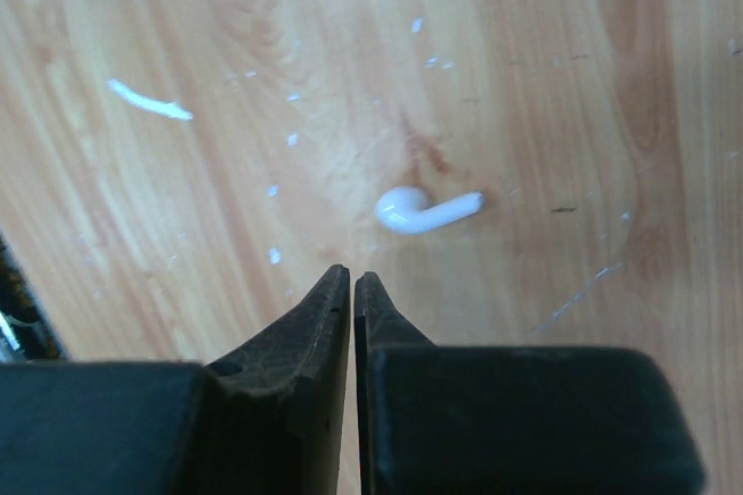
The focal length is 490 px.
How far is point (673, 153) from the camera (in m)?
0.134
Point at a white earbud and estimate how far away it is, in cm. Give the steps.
Position in the image: (405, 214)
Opposite edges: (376, 207), (469, 215)
Span in pixels = √((469 - 376)² + (215 - 207)²) = 93 px
Physical span ≈ 3.1 cm
Distance = focal length · physical span / span in pixels = 490 · 3.1 / 93 = 16.3 cm
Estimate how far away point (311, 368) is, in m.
0.078
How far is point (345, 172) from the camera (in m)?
0.163
